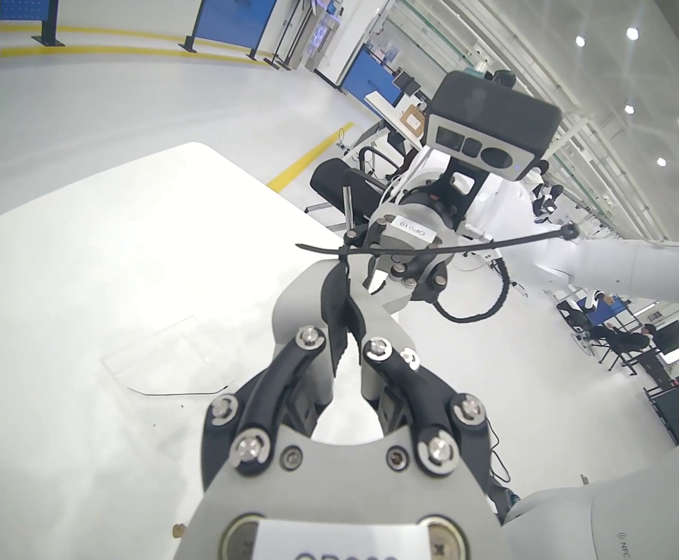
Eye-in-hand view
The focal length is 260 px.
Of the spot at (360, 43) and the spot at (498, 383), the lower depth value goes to the spot at (498, 383).
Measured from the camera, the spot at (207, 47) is 2.7 m away.
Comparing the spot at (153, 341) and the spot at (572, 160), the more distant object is the spot at (572, 160).
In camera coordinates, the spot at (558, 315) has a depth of 4.2 m.
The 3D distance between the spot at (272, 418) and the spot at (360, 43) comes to 6.1 m.
